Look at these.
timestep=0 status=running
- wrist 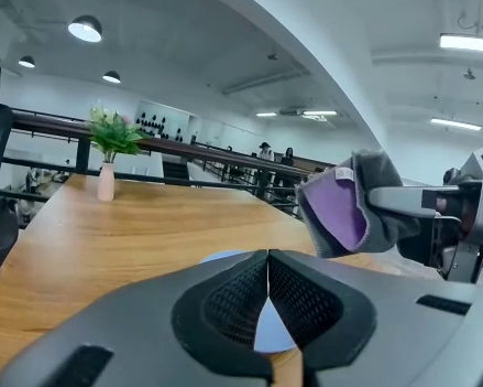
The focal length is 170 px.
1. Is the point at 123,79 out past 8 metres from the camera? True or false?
False.
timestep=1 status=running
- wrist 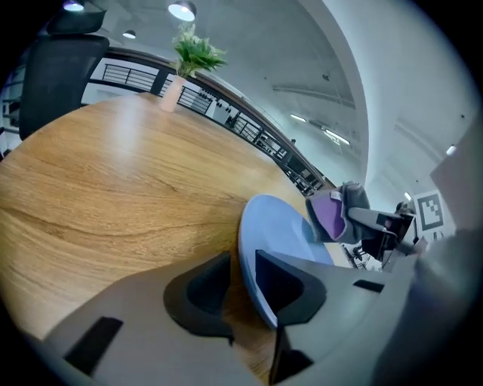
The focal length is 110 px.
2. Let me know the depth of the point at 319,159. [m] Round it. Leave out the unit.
4.4
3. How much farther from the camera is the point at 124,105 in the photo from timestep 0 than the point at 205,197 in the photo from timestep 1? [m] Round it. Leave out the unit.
3.9
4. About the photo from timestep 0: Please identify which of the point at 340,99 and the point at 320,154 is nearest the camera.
point at 340,99
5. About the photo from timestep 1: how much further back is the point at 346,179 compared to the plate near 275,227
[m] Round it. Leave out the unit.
3.4
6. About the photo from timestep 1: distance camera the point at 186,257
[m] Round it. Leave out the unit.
0.1
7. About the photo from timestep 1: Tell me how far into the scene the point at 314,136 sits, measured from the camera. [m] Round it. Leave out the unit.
4.4
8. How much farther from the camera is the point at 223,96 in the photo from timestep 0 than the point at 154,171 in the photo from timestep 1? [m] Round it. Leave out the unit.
4.8
